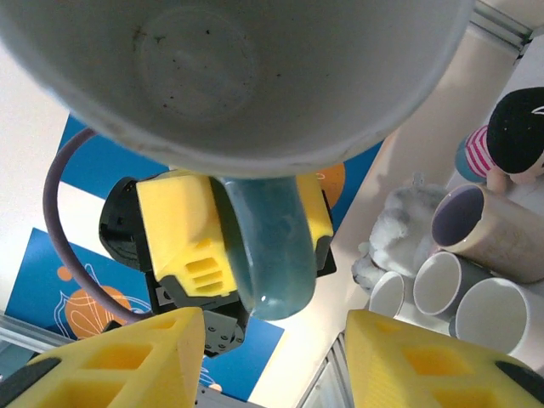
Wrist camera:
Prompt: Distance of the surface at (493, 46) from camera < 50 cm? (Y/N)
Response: N

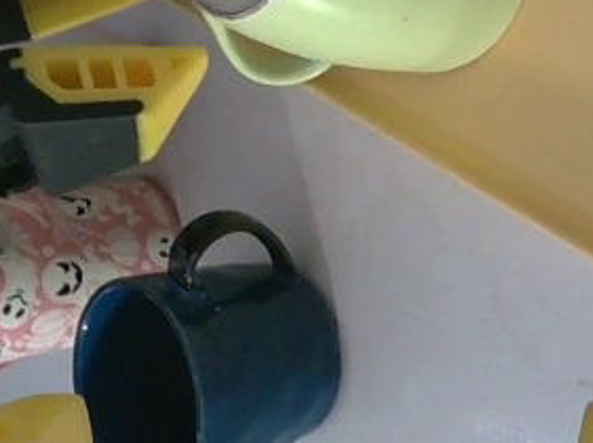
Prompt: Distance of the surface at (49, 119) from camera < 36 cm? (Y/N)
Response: Y

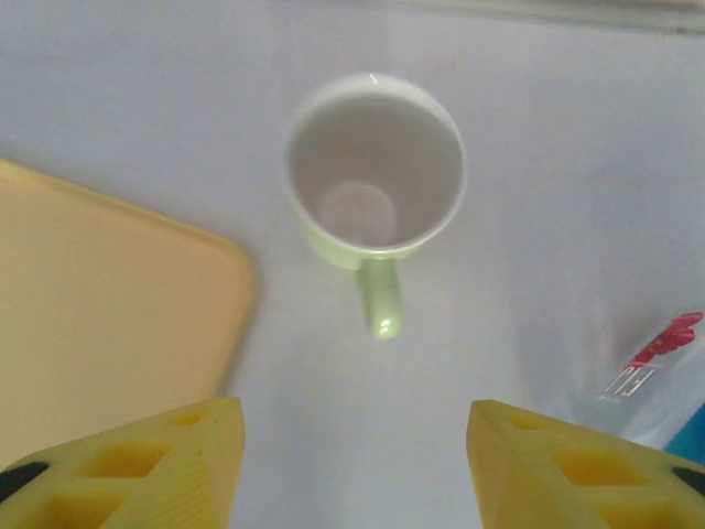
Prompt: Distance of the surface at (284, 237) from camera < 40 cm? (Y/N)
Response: Y

